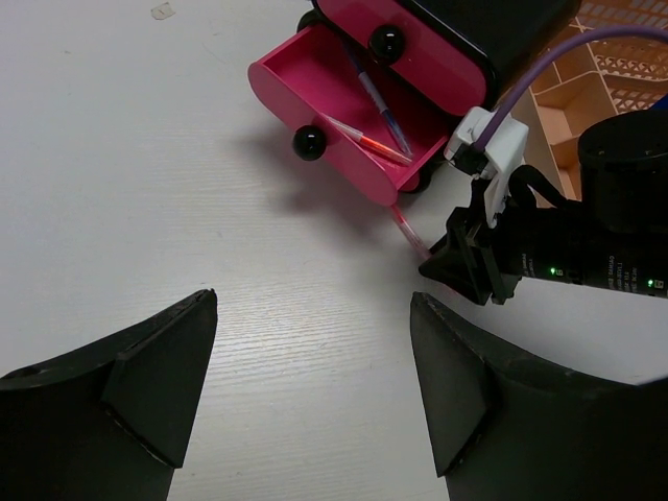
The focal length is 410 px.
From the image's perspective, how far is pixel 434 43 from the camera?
1.049ft

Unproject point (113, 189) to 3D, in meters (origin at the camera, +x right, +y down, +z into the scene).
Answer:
(-0.205, -0.063, 0.392)

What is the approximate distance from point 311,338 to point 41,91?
374 millimetres

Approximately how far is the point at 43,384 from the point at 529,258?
0.312 metres

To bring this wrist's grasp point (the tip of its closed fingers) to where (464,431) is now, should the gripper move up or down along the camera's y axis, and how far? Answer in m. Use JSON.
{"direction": "down", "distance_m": 0.022}

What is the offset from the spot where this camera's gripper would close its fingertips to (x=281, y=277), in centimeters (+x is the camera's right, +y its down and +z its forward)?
(-3.8, 0.5, 24.5)

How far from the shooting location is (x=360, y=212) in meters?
0.444

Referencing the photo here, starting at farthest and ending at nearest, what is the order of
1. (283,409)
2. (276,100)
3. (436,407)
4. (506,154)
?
(276,100)
(283,409)
(506,154)
(436,407)

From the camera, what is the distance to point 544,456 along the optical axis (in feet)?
0.197

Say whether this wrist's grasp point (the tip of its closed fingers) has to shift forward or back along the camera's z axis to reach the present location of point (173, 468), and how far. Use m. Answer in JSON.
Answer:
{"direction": "back", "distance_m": 0.038}

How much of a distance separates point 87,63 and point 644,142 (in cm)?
51.0

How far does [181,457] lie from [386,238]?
13.66 inches

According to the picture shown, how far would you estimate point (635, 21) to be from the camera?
60.8cm

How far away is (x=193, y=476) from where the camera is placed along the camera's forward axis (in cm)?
31.5

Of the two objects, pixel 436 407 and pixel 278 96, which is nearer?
pixel 436 407

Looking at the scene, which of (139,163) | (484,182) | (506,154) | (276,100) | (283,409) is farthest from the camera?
(139,163)

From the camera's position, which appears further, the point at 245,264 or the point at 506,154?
the point at 245,264

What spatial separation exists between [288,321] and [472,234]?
179 mm

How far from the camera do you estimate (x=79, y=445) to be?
0.069 metres

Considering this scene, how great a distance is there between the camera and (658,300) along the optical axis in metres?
0.489

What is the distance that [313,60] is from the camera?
0.408 m

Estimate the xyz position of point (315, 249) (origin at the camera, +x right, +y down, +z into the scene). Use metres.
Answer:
(-0.010, -0.005, 0.414)

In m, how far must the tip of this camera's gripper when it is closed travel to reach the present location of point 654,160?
0.204

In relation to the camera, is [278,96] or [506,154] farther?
[278,96]

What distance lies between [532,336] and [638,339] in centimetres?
14.0

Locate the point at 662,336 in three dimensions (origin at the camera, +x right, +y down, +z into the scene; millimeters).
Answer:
(389, 95, 469)

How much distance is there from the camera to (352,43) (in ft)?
1.241
